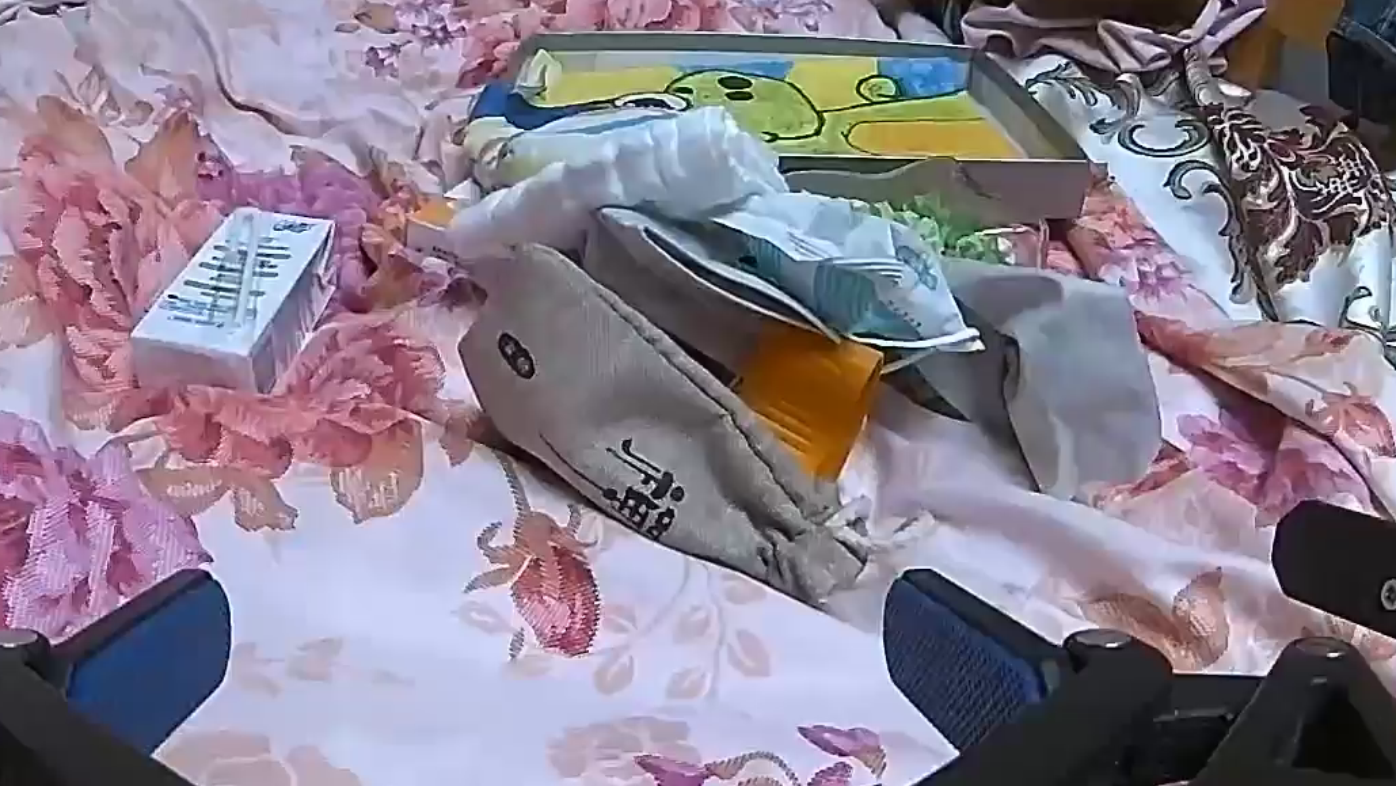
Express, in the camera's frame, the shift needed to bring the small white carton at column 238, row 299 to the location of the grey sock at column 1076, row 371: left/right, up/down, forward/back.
right 0.321 m, down 0.028 m, back 0.051 m
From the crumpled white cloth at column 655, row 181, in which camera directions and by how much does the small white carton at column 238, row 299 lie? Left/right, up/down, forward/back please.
left 0.161 m, down 0.037 m, forward 0.058 m
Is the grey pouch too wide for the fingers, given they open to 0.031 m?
yes
